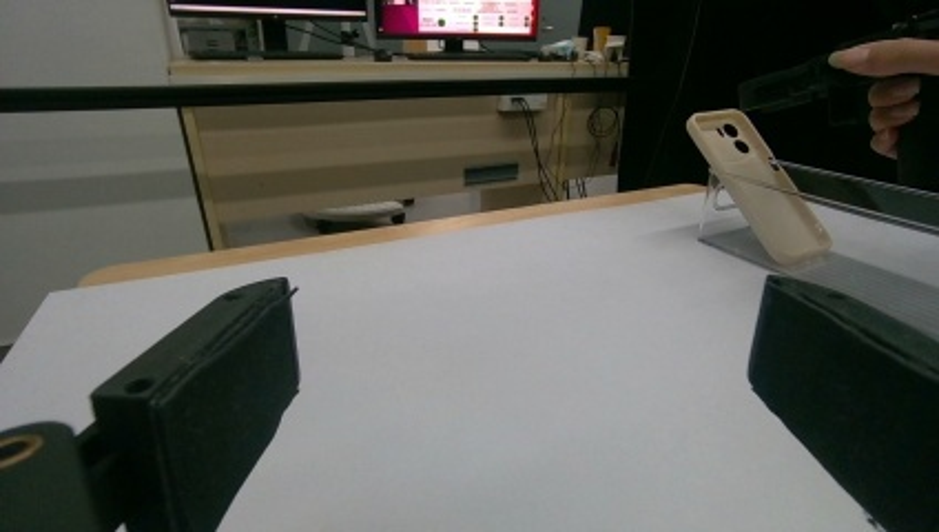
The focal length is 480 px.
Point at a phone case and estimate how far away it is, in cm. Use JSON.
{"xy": [793, 238], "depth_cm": 42.0}
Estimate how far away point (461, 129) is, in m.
1.560
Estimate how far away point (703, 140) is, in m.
0.466
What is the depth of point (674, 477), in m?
0.216
